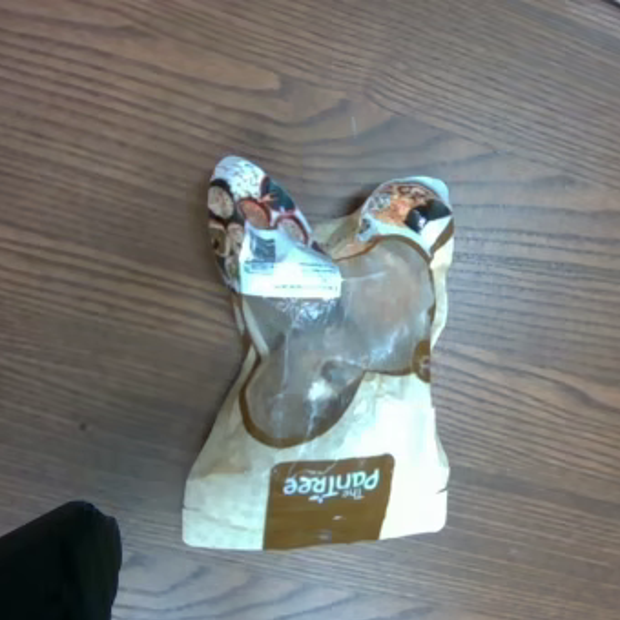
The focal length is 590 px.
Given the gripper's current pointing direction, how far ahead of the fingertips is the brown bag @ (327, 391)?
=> About 7.7 inches
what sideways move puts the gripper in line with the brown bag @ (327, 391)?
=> 1.3 inches left
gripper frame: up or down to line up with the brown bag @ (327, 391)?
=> Down
